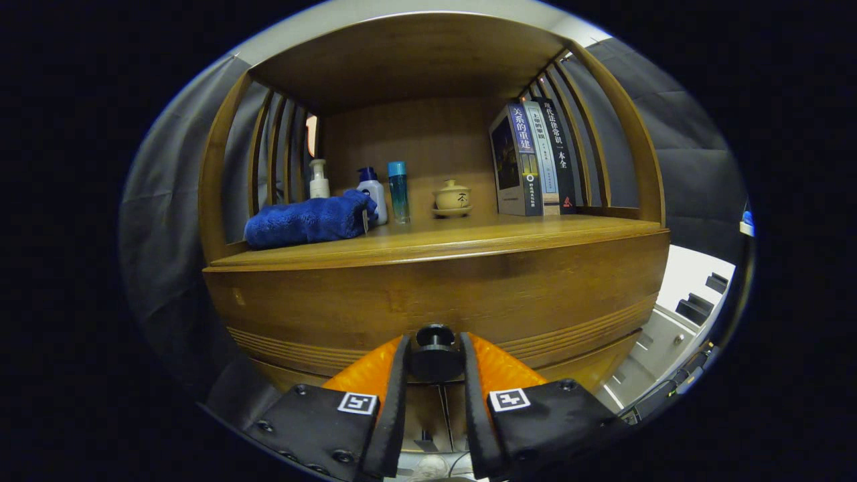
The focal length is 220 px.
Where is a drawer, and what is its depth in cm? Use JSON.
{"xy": [375, 308], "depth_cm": 16.3}
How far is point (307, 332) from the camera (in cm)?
16.8
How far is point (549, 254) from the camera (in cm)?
15.5
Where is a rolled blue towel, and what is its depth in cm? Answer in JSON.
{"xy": [304, 221], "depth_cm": 22.9}
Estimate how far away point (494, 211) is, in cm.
51.7
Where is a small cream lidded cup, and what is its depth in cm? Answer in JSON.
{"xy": [452, 197], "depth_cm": 42.5}
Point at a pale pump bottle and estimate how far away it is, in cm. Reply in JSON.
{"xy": [319, 180], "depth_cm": 41.7}
